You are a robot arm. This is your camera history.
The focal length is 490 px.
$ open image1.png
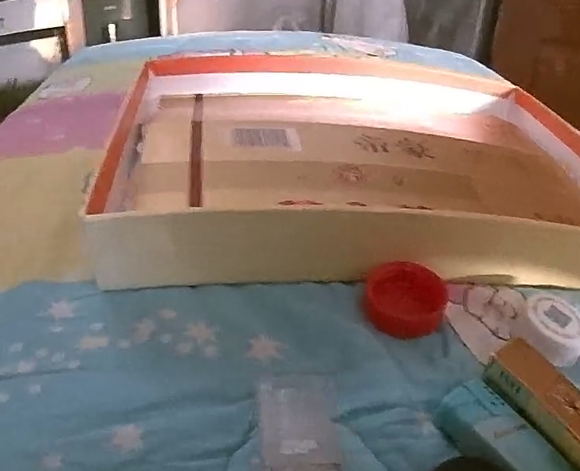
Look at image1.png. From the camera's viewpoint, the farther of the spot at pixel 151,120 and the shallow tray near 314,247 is the spot at pixel 151,120.
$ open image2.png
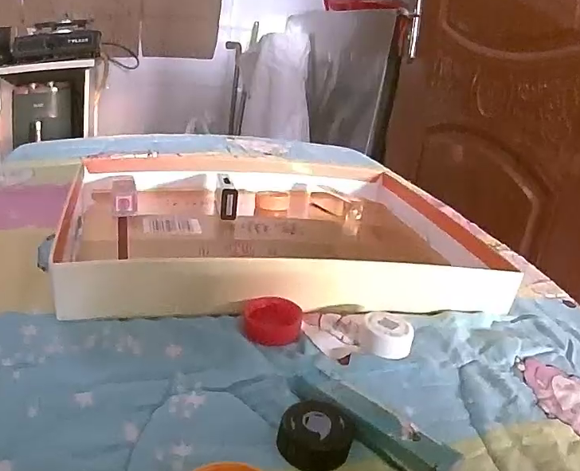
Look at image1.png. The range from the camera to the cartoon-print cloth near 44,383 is 134 mm.
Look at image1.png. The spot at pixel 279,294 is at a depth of 178 mm.
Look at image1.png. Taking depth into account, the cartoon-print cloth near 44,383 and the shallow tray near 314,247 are 103 mm apart.
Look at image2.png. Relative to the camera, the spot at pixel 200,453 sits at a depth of 165 mm.
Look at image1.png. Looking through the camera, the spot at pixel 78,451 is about 116 mm away.
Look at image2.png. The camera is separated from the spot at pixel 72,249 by 294 mm.
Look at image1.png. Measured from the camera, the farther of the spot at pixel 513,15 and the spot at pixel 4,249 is the spot at pixel 513,15.
